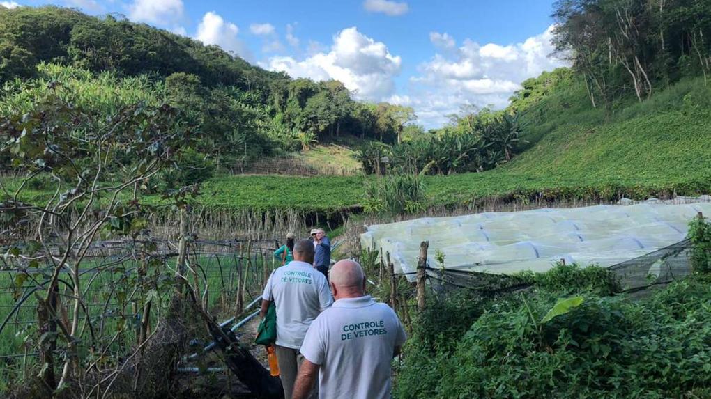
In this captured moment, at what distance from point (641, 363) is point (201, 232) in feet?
37.3

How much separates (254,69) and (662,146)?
144ft

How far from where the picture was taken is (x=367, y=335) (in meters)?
2.18

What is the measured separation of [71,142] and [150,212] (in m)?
0.71

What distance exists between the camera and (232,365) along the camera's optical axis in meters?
3.91

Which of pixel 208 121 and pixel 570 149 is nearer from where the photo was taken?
pixel 208 121

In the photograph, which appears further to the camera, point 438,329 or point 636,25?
point 636,25

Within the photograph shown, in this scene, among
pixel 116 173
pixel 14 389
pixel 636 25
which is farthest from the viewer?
pixel 636 25

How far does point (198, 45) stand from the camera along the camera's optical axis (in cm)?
5659

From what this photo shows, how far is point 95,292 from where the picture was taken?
6188 millimetres

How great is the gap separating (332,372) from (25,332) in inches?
76.9

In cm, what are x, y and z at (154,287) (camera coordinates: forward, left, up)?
(329, 129, -57)

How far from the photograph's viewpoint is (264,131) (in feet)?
139

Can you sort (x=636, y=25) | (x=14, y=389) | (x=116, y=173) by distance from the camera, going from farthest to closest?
(x=636, y=25) → (x=116, y=173) → (x=14, y=389)

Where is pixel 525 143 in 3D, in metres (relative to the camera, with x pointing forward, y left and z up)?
(35.38, -11.69, 3.84)

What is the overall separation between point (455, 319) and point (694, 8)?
30.9m

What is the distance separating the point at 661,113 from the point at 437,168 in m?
13.8

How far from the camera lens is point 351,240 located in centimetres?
1152

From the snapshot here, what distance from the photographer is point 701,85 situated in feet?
89.6

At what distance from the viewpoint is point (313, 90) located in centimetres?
5109

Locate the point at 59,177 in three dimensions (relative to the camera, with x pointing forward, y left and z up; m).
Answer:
(3.10, 1.79, 0.13)

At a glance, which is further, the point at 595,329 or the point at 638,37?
the point at 638,37

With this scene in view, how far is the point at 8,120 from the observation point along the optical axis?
2697 mm
